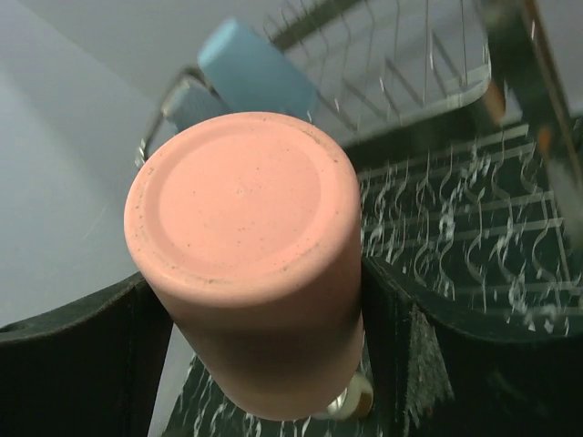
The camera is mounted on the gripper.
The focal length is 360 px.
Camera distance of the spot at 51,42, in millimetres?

about 717 mm

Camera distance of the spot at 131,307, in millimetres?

about 95 mm

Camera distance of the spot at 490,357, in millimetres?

about 55 mm

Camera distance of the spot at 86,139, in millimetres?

about 752 mm

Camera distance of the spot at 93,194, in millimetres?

about 757 mm

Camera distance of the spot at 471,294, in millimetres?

about 503 mm

